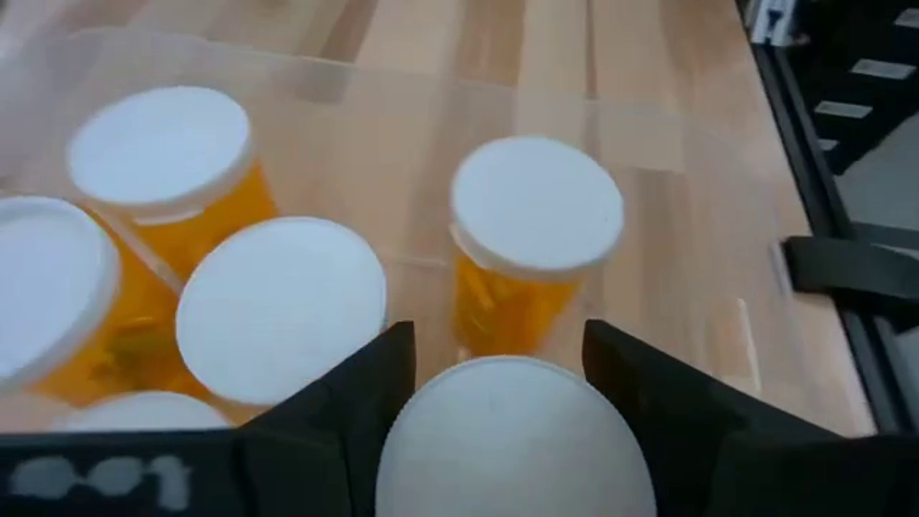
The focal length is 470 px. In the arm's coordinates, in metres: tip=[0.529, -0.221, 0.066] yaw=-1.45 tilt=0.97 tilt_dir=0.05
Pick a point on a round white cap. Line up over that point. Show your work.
Round white cap: at (59, 253)
Where the gripper would land: (473, 421)
Error right in the picture ≈ -0.099 m
Error up in the picture ≈ 0.012 m
Picture right, in the arm's axes = (cos(yaw), sin(yaw)) = (cos(-1.45), sin(-1.45)) = (0.121, -0.993)
Picture up, in the arm's axes = (-sin(yaw), cos(yaw)) = (0.993, 0.121)
Move = error right × picture right + error up × picture up = -0.099 × (0.121, -0.993) + 0.012 × (0.993, 0.121) = (0.000, 0.100) m
New position = tip + move = (0.529, -0.221) + (0.000, 0.100) = (0.529, -0.121) m
Length of the move = √(0.000² + 0.100²) = 0.100 m
Lined up already (within 0.02 m)? 0.100 ≥ 0.02, so no
